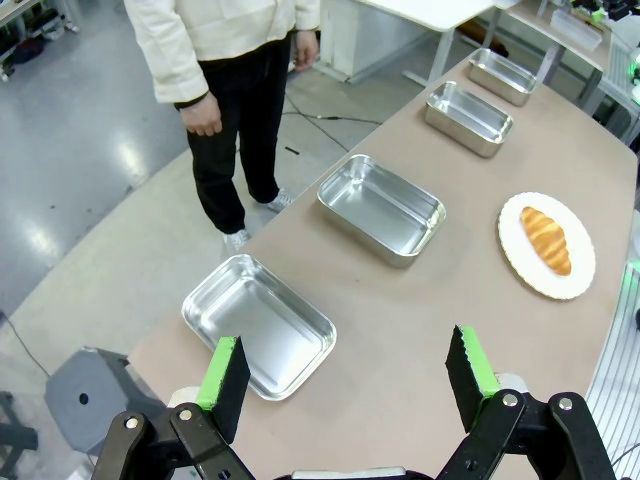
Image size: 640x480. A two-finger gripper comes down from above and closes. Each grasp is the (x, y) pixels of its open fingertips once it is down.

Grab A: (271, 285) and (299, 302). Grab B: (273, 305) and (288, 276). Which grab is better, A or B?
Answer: B

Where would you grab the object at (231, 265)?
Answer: [[267, 302], [291, 278]]

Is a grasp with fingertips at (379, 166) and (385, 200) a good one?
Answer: Yes

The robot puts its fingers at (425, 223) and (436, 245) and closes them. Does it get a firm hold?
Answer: No

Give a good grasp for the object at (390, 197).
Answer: [[419, 226], [442, 241]]

